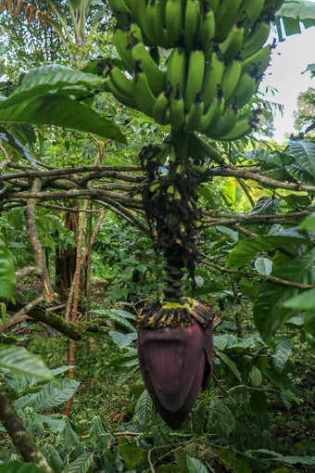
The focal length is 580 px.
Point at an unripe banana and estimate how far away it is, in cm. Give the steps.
Position in the image: (195, 76)
Edge pixels: (188, 109), (199, 49)
Apparent size = sqrt((199 - 188)**2 + (109 - 49)**2) = 61 px
True size ~ 12.7 cm
Depth = focal length * true size / apparent size = 580 * 12.7 / 61 = 120.8 cm
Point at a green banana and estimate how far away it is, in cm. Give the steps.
Position in the image: (212, 76)
Edge pixels: (206, 108), (217, 50)
Apparent size = sqrt((217 - 206)**2 + (108 - 50)**2) = 59 px
True size ~ 12.6 cm
Depth = focal length * true size / apparent size = 580 * 12.6 / 59 = 123.9 cm
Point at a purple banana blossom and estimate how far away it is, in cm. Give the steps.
Position in the image: (175, 367)
Edge pixels: (170, 427), (179, 326)
Apparent size = sqrt((179 - 170)**2 + (427 - 326)**2) = 101 px
True size ~ 20.1 cm
Depth = focal length * true size / apparent size = 580 * 20.1 / 101 = 115.4 cm
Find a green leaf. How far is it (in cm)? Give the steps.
Position in the image: (54, 83)
Edge pixels: (6, 100), (104, 79)
Apparent size = sqrt((104 - 6)**2 + (100 - 79)**2) = 100 px
True size ~ 18.7 cm
Depth = focal length * true size / apparent size = 580 * 18.7 / 100 = 108.5 cm
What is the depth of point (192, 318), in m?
1.19
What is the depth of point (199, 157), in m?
1.34
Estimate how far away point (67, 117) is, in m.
1.20
